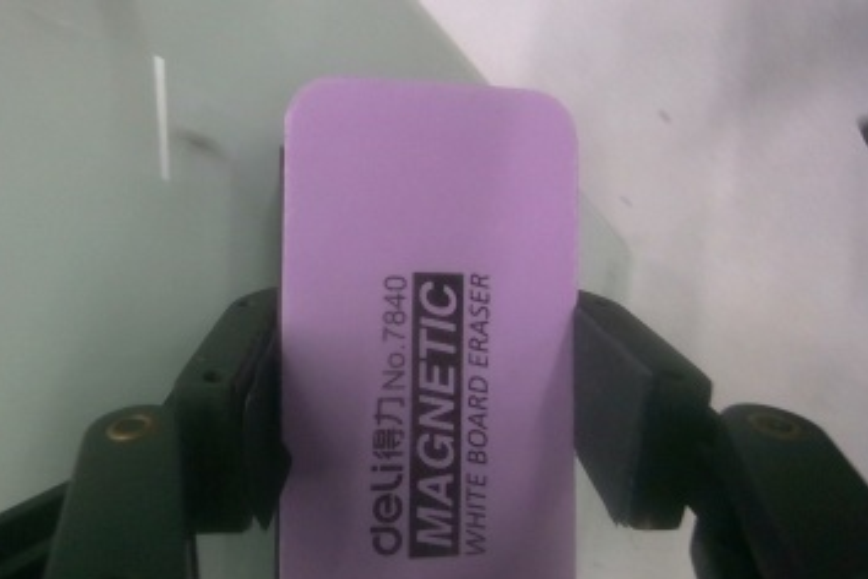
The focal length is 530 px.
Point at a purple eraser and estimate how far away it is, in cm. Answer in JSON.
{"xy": [430, 263], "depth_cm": 8.2}
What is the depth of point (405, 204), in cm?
8.2
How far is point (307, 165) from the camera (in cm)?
8.2
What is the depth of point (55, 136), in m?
0.096
